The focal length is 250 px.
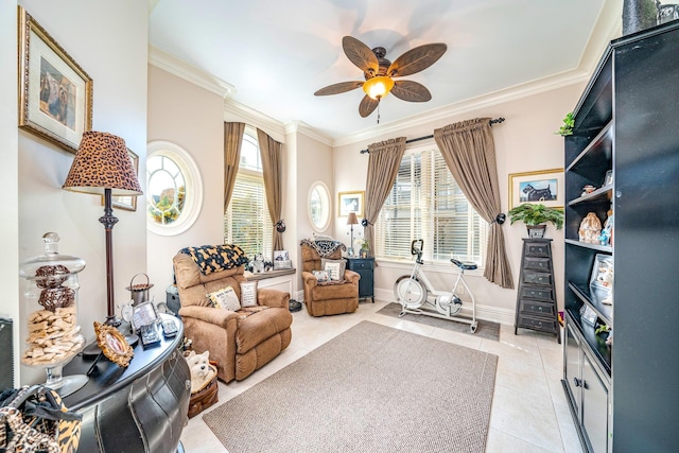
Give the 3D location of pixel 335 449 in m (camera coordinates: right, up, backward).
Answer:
(-0.02, -1.37, -1.54)

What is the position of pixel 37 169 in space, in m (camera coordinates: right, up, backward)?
(-1.14, 0.22, -0.94)

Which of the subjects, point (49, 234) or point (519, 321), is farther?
point (519, 321)

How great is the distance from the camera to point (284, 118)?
413 centimetres

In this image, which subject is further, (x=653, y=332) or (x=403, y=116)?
(x=403, y=116)

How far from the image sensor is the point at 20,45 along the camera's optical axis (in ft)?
2.72

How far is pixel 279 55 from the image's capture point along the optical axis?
2.63 metres

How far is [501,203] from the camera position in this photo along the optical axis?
346cm

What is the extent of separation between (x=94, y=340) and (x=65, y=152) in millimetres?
882

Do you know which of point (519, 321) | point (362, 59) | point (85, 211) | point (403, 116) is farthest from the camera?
point (403, 116)

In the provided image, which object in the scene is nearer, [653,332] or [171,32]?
[653,332]

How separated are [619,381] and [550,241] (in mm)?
2368

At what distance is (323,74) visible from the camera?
2.96 metres

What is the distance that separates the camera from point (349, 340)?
297 cm

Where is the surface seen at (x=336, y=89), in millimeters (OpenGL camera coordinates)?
(-27, 1404, -2564)

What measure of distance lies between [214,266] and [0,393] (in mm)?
2243

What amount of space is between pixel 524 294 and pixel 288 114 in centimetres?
414

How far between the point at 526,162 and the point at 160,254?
4617 millimetres

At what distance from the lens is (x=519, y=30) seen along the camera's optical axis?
7.58 feet

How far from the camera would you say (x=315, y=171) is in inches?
188

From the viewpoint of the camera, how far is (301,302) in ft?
14.2

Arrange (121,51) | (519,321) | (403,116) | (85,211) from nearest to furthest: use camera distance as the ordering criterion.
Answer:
1. (85,211)
2. (121,51)
3. (519,321)
4. (403,116)

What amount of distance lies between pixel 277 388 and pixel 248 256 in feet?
7.43
